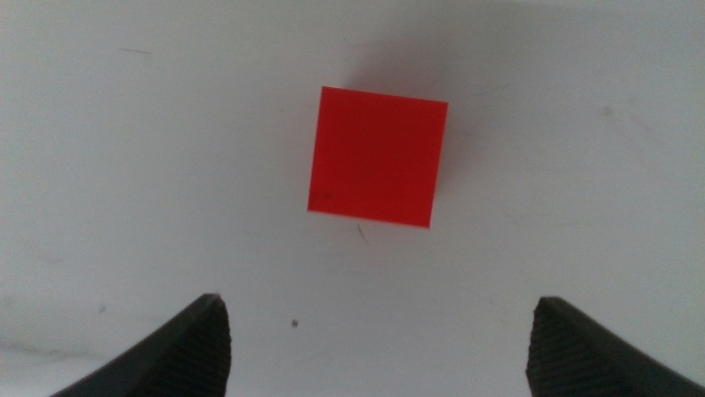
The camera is 24.1 cm above the table.
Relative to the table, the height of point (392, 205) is 4.9 cm.
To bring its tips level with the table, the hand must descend 12.7 cm.
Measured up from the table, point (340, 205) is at 4.8 cm.
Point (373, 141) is 4.9 cm above the table.
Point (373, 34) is 0.0 cm above the table.
